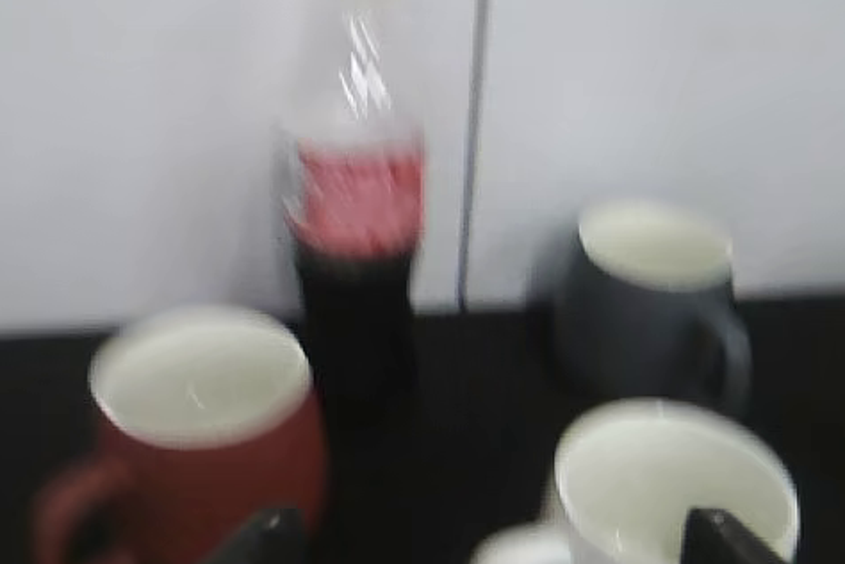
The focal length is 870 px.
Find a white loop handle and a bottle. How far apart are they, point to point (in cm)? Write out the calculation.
White loop handle: at (523, 557), depth ≈ 27.3 cm
Bottle: at (355, 141), depth ≈ 34.2 cm
Gap in the image plane ≈ 15.7 cm
Depth gap = 34.2 − 27.3 = 6.9 cm
Total distance = √(gap in the image plane² + depth gap²) = √(15.7² + 6.9²) = 17.1 cm
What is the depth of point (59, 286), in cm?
46.0
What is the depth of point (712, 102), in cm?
48.8
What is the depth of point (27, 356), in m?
0.45
